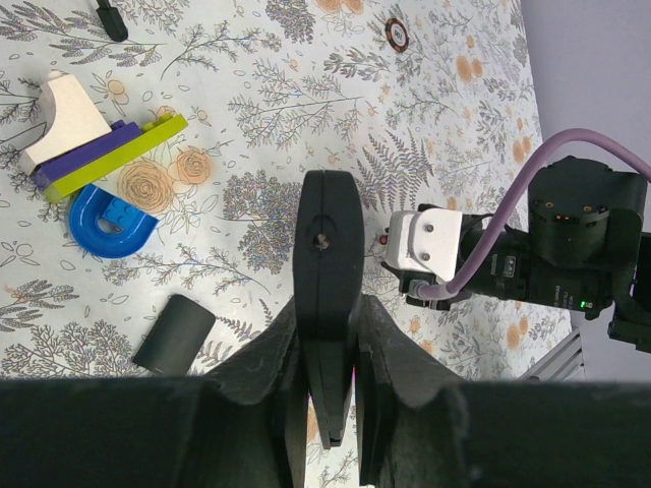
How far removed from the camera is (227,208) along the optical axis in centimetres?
35.9

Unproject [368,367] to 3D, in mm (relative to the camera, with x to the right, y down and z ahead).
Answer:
(8, 24, 83)

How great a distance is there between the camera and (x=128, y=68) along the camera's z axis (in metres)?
0.318

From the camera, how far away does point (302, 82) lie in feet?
1.387

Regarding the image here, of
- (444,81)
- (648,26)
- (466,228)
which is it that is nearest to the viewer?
(466,228)

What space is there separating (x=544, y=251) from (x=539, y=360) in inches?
19.40

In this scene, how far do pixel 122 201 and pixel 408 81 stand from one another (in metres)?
0.381

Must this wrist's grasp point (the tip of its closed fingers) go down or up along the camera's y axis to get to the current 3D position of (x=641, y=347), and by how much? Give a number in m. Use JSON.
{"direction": "down", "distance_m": 0.051}

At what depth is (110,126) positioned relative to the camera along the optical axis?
0.924 ft

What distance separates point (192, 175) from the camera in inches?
13.49

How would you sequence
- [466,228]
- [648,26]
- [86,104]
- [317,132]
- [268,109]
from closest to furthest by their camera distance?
[86,104] → [466,228] → [268,109] → [317,132] → [648,26]

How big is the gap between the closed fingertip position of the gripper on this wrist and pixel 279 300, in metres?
0.241

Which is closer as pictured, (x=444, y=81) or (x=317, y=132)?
(x=317, y=132)

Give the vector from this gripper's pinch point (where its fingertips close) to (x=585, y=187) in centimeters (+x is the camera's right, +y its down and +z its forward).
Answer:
(16.0, -5.6, 12.0)

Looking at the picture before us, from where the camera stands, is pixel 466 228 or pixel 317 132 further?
pixel 317 132

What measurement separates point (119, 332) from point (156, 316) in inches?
1.02

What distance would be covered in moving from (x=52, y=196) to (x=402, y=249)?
0.222 meters

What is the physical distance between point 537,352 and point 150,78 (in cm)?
67.6

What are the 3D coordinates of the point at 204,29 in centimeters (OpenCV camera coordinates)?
(-9.8, -17.4, 36.0)

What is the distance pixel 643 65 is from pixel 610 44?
6.5 cm

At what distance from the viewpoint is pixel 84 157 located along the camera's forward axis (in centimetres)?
26.6

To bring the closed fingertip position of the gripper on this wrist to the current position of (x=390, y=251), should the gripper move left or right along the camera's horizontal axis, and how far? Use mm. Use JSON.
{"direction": "right", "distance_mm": 42}

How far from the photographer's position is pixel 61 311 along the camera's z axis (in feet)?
0.912

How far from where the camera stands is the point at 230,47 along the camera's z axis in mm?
375

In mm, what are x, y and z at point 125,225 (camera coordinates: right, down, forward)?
(-128, -12, 287)

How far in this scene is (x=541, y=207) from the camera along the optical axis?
0.273 meters

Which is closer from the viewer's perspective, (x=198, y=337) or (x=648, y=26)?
(x=198, y=337)
